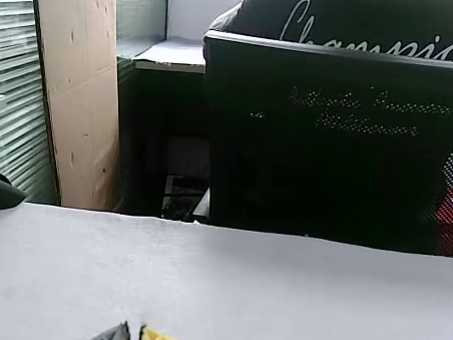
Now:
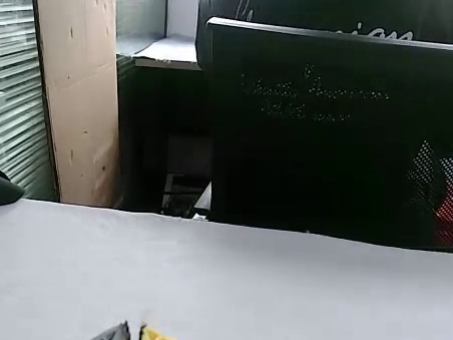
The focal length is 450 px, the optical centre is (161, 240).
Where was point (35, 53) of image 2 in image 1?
[36, 56]
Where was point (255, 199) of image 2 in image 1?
[254, 202]
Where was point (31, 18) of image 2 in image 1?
[32, 22]
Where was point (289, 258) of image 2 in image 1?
[288, 261]
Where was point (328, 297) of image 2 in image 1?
[326, 300]
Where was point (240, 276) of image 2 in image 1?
[239, 279]
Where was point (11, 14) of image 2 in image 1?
[12, 18]
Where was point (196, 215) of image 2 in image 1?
[196, 221]
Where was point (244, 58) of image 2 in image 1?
[243, 63]
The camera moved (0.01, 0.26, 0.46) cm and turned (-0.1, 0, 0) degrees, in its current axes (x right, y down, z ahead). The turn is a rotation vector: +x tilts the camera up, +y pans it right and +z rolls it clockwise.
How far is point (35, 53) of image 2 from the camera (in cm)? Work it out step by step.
Match in image 1: (36, 56)
Lens distortion: small
Without the rotation = (36, 56) rotated by (0.1, 0, 0) degrees = (36, 55)
Shift in y = 55 - 53 = 2 px, too small to triangulate
Estimated depth ≈ 95.0 cm
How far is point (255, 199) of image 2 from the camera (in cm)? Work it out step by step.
Match in image 1: (254, 202)
Lens distortion: small
Without the rotation = (254, 202) rotated by (0.1, 0, 0) degrees = (254, 201)
Shift in y = 201 - 199 = 2 px, too small to triangulate
Estimated depth ≈ 63.5 cm
